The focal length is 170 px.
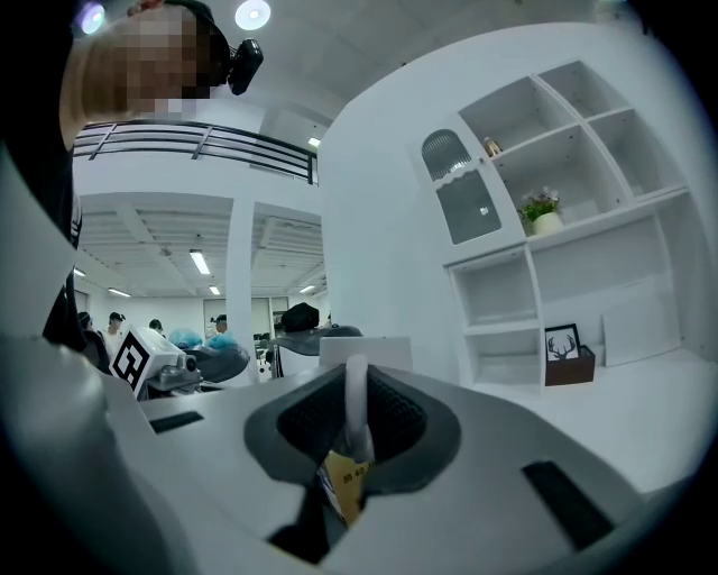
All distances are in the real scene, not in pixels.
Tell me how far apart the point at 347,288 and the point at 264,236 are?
169.8cm

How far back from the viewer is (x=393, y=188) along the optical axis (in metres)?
1.100

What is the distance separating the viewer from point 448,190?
57.0 cm

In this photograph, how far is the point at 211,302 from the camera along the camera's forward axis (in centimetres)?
387.9

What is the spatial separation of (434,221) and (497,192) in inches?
10.05

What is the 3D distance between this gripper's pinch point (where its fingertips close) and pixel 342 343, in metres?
0.028

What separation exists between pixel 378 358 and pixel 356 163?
1.801 meters

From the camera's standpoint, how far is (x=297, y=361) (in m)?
0.800

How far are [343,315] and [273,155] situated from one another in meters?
2.517

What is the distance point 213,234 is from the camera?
6.689 ft

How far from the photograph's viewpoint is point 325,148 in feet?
6.544

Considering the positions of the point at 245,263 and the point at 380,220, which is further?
the point at 245,263

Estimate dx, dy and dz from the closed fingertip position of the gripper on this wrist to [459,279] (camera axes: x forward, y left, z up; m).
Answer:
(0.511, -0.403, 0.074)

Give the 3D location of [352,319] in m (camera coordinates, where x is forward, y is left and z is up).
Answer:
(1.450, 0.061, -0.305)

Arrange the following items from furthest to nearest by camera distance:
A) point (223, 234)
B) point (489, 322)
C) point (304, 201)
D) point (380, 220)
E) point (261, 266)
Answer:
1. point (261, 266)
2. point (223, 234)
3. point (304, 201)
4. point (380, 220)
5. point (489, 322)

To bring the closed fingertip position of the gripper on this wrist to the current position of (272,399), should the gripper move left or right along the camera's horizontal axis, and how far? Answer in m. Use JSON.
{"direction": "left", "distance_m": 0.026}

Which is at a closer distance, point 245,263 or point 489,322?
point 489,322

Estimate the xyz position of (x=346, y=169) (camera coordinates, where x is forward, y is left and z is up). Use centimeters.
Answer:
(157.6, 14.5, 121.2)

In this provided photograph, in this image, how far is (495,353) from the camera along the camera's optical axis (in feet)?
2.047

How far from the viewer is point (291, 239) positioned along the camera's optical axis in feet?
8.929

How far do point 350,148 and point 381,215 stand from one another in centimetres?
103.0

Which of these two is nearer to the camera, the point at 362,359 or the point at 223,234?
the point at 362,359

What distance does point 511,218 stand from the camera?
40.9 cm

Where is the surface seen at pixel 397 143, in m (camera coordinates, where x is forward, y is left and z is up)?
(1.039, -0.283, 1.060)

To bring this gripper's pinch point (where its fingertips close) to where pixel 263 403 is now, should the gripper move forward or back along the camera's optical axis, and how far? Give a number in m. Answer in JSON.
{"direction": "back", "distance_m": 0.058}

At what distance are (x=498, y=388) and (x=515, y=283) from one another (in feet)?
1.406

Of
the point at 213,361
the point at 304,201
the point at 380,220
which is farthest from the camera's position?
the point at 304,201
